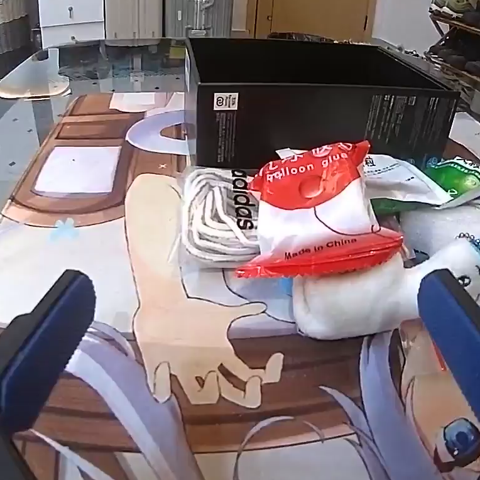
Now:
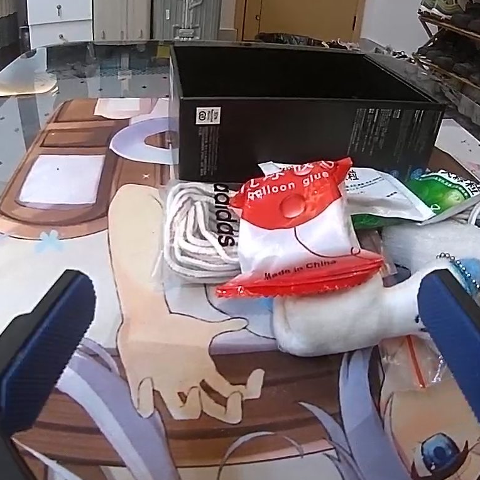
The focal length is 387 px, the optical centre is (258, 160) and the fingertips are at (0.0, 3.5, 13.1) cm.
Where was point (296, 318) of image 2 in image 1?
[316, 300]
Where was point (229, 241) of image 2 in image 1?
[248, 224]
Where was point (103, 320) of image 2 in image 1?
[119, 306]
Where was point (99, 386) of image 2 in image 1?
[114, 370]
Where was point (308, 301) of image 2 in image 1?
[329, 282]
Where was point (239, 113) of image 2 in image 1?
[256, 100]
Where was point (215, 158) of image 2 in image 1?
[232, 144]
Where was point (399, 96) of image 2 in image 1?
[413, 84]
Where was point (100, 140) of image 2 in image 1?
[116, 132]
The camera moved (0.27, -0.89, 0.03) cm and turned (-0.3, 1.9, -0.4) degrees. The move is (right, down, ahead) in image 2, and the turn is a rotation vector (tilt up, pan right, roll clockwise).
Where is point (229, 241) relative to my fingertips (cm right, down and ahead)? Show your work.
In image 1: (248, 224)
Lens distortion: small
Without the rotation = (248, 224) rotated by (0.3, -1.9, 0.4) degrees = (235, 222)
Parallax in y = 222 − 241 = -19 px
Pixels from centre = 222 − 160 = 62 px
Depth = (focal length × move down − pixels from centre × move ahead) / parallax = (387 × (-0.89) − 62 × 0.03) / (-19) = (-344.43 − 1.86) / (-19) = -346.29 / (-19) = 18.2 cm
Right of the camera = (x − centre x) × depth / focal length = (229 − 258) × 18.2 / 387 = -1.4 cm
Down from the camera = (y − centre y) × depth / focal length = (241 − 160) × 18.2 / 387 = 3.8 cm
From the fingertips = (right, down, depth) − fingertips = (-1.4, 3.8, 18.2) − (0.0, 3.5, 13.1) = (-1.4, 0.3, 5.1) cm
Between the fingers? no
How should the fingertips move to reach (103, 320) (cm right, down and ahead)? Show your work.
In image 1: (119, 306)
Lens distortion: too large to triangulate
Depth ≈ 15.5 cm
Right of the camera ≈ -7.0 cm
Down from the camera ≈ 7.3 cm
From the fingertips = (right, down, depth) − fingertips = (-7.0, 7.3, 15.5) − (0.0, 3.5, 13.1) = (-7.0, 3.8, 2.4) cm
Between the fingers? no
